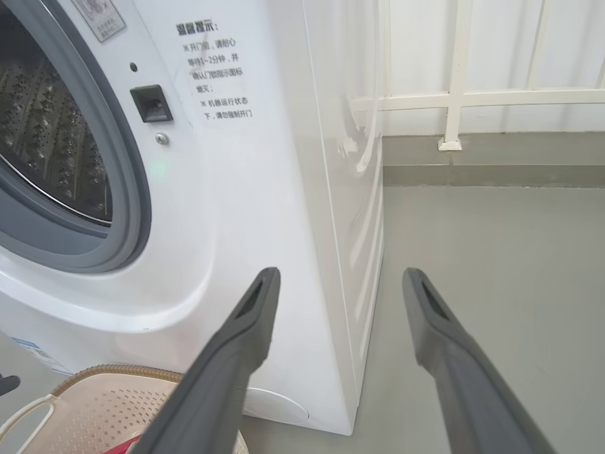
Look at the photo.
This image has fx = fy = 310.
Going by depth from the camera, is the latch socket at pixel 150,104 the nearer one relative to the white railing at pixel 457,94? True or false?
true

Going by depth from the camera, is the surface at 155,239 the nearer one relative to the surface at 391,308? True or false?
true

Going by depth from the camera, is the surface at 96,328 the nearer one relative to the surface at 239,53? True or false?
false

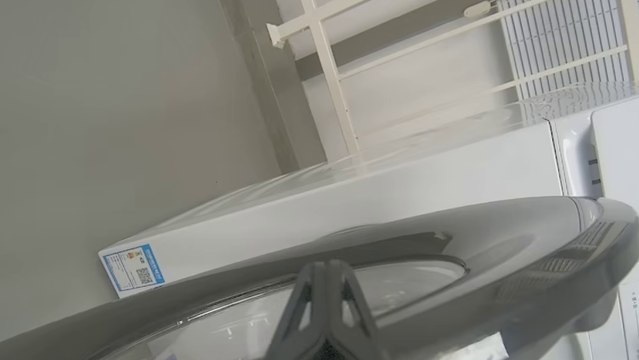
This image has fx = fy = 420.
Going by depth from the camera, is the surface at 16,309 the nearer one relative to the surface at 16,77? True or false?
true

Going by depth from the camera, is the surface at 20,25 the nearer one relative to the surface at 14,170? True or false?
false

